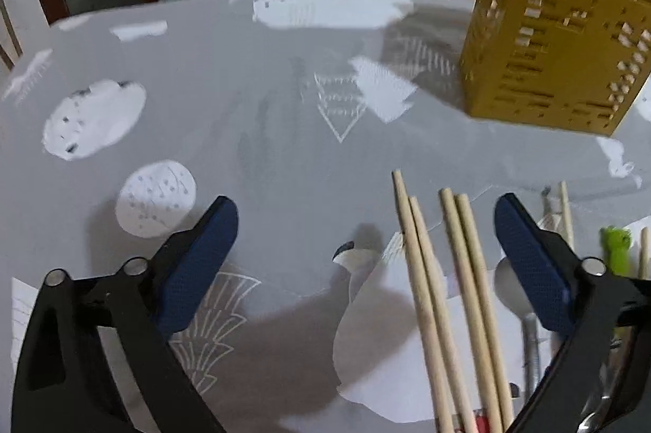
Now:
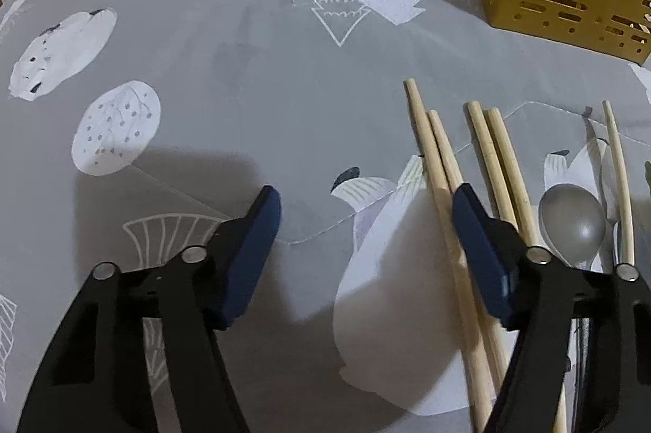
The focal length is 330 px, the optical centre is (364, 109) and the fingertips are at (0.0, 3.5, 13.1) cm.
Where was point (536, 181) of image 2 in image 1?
[494, 252]
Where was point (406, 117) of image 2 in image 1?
[392, 202]
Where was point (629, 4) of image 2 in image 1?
[594, 89]
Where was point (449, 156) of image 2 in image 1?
[423, 233]
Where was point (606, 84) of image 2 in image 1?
[569, 161]
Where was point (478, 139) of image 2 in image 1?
[448, 219]
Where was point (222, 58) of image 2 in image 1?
[243, 147]
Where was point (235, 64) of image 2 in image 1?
[255, 154]
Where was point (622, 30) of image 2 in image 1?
[588, 111]
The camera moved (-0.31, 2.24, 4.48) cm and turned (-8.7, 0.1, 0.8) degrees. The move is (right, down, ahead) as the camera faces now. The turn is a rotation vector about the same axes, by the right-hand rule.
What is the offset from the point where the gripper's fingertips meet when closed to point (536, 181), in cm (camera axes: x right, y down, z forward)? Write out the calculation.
In image 1: (494, 252)
Lens distortion: large, but it has little effect on this depth
Corrected for the turn = (494, 252) rotated by (8.7, -0.1, -0.8) degrees = (488, 194)
Parallax in x = 488 - 536 = -48 px
Pixels from centre = 488 - 364 = 124 px
Depth = (focal length · move right - pixels from centre · move ahead) / parallax = (330 · (-0.31) - 124 · 4.48) / (-48) = (-102.3 - 555.52) / (-48) = -657.82 / (-48) = 13.7 cm
Right of the camera ≈ 8.1 cm
Down from the camera ≈ 3.4 cm
Offset = (right, down, depth) - fingertips = (8.1, 3.4, 13.7) - (0.0, 3.5, 13.1) = (8.1, -0.1, 0.6) cm
Between the fingers? no
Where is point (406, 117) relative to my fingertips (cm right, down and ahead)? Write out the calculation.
In image 1: (392, 202)
Lens distortion: too large to triangulate
Estimated depth ≈ 15.3 cm
Right of the camera = (x - centre x) · depth / focal length = (406 - 364) · 15.3 / 330 = 1.9 cm
Down from the camera = (y - centre y) · depth / focal length = (117 - 109) · 15.3 / 330 = 0.4 cm
Offset = (right, down, depth) - fingertips = (1.9, 0.4, 15.3) - (0.0, 3.5, 13.1) = (1.9, -3.1, 2.2) cm
Between the fingers? no
